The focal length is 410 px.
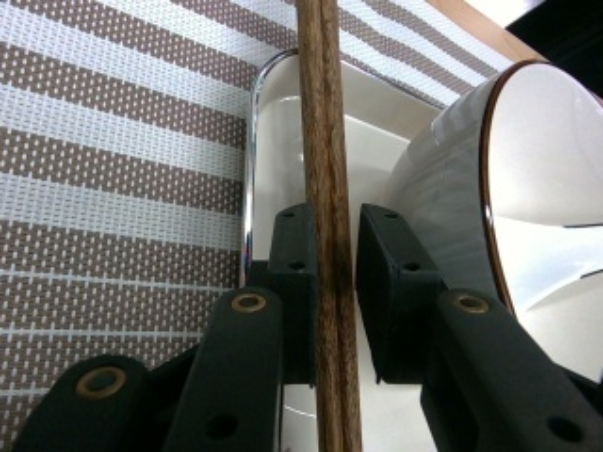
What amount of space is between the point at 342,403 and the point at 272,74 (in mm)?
85

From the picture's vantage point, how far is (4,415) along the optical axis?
0.085 m

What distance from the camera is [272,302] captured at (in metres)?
0.071

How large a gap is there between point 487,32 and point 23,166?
0.845 feet

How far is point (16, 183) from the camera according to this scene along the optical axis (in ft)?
0.312

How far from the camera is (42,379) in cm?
9.0

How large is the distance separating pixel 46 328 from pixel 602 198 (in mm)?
181

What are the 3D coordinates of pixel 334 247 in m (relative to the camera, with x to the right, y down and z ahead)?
(0.008, 0.005, 0.099)

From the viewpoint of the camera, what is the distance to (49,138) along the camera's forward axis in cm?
10.1

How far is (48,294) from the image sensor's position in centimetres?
9.4

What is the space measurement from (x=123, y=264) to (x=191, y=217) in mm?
23

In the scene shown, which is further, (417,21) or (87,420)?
(417,21)

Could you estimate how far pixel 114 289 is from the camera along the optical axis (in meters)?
0.102

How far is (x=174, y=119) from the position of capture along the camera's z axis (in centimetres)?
12.1

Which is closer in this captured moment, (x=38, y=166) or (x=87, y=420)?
(x=87, y=420)

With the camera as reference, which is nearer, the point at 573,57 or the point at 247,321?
the point at 247,321

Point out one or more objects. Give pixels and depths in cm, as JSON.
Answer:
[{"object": "round white ceramic bowl", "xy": [577, 170], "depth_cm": 14.9}, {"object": "white square plate", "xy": [276, 142], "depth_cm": 13.8}]

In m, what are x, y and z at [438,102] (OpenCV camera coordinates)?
(0.067, -0.061, 0.201)
